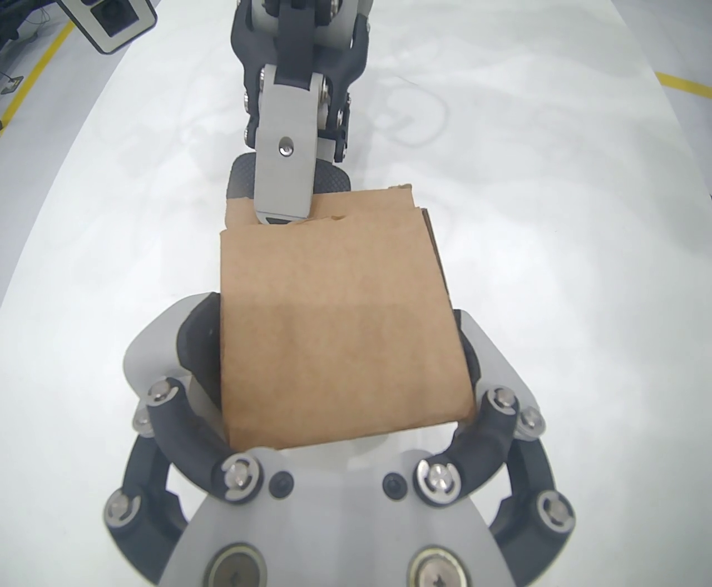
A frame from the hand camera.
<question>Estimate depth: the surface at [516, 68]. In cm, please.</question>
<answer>around 24.5 cm</answer>
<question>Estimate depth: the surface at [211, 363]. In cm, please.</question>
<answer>around 8.8 cm</answer>
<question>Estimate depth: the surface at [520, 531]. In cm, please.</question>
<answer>around 5.5 cm</answer>
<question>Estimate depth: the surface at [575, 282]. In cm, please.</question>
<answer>around 18.2 cm</answer>
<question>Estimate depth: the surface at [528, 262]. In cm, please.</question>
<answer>around 18.6 cm</answer>
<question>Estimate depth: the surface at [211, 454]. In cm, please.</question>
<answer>around 6.1 cm</answer>
